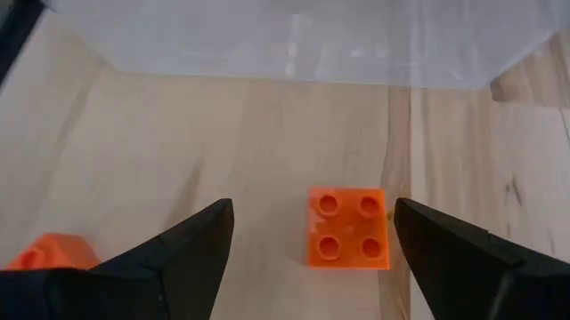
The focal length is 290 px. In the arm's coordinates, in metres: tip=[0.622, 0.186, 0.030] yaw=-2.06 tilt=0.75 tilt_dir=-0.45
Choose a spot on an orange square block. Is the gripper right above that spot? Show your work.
Orange square block: at (350, 226)
Where the gripper would land: (318, 211)
Offset right in the image ~ 0.012 m
Offset up in the image ~ -0.006 m
Image right, in the arm's axes = (cos(yaw), sin(yaw)) = (cos(-2.06), sin(-2.06)) = (-0.470, -0.883)
Image up, in the arm's axes = (-sin(yaw), cos(yaw)) = (0.883, -0.470)
Move = offset right * image right + offset up * image up = 0.012 * (-0.470, -0.883) + (-0.006) * (0.883, -0.470) = (-0.011, -0.008) m
Goal = tip + move = (0.622, 0.186) + (-0.011, -0.008) = (0.611, 0.178) m
Length of the move = sqrt((-0.011)**2 + (-0.008)**2) = 0.014 m
Lined up (within 0.02 m)? 0.014 < 0.02, so yes
